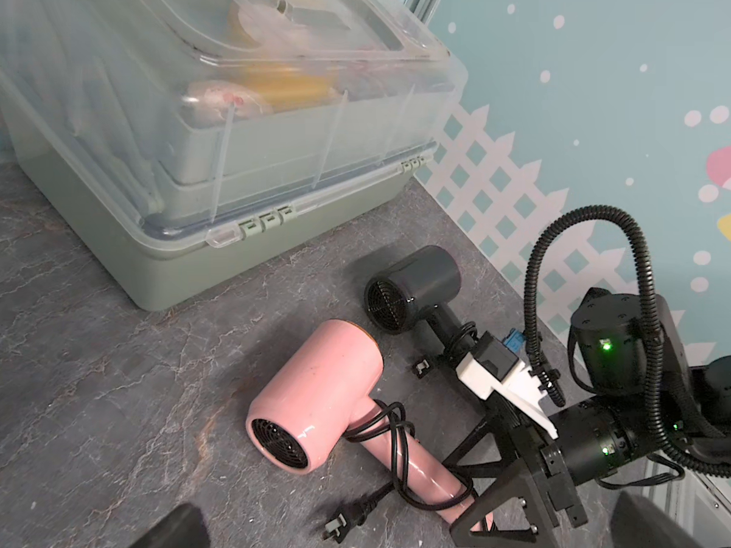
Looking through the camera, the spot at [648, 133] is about 530 mm away.
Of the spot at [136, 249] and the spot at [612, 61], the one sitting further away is the spot at [612, 61].
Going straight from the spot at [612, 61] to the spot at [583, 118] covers 73 mm.
